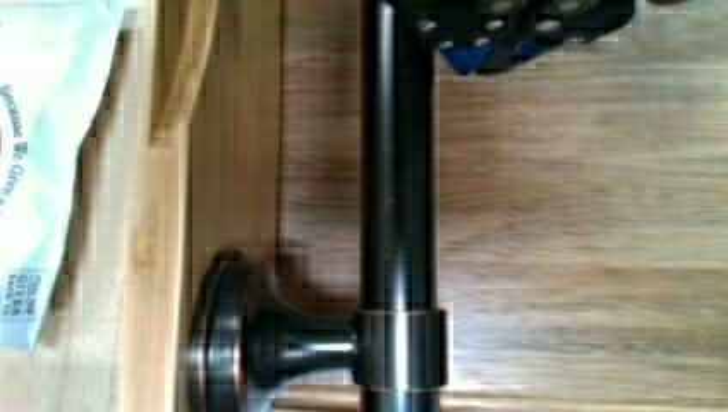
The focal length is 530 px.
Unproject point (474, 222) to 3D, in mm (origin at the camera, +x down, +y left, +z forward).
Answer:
(9, -41, 211)

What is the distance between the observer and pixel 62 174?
0.181 meters

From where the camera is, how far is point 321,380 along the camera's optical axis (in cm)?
20.3

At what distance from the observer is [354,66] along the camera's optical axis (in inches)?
8.80

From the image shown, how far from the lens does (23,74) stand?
183mm

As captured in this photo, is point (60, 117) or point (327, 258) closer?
point (60, 117)

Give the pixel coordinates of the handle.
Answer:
[395, 206]

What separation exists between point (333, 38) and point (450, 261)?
106 mm

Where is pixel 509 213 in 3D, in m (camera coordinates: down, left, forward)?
(0.005, -0.054, 0.210)

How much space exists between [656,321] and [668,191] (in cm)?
5.1

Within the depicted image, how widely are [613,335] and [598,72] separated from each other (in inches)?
4.10

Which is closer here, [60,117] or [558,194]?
[60,117]

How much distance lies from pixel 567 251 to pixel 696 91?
8.3 cm

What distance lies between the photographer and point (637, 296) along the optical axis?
0.202 meters

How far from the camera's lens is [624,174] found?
21.0 cm

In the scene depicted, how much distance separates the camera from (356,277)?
21.0 centimetres

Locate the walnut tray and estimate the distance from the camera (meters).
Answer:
[582, 224], 0.208 meters

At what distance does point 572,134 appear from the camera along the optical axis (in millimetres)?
213
